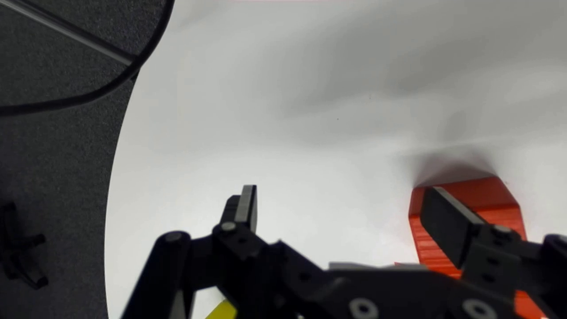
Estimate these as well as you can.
| the point at (110, 98) or the cube at (500, 217) nearer camera | cube at (500, 217) |
| the point at (276, 250) depth value (inches) | 3.8 |
| farther from lens, the point at (487, 149) or the point at (315, 220) | point at (315, 220) |
| nearer the camera, the point at (489, 211) or the point at (410, 144) | point at (489, 211) |
| the cube at (500, 217)–the point at (276, 250) distance (inches) | 5.1 |
| point-to-point distance the point at (410, 144)–the point at (315, 220) (inches) | 3.7 |
| the point at (260, 177) depth from viewpoint (inches) | 10.4 |
| d(the point at (110, 98), the point at (489, 211)) (inches) | 62.9 |
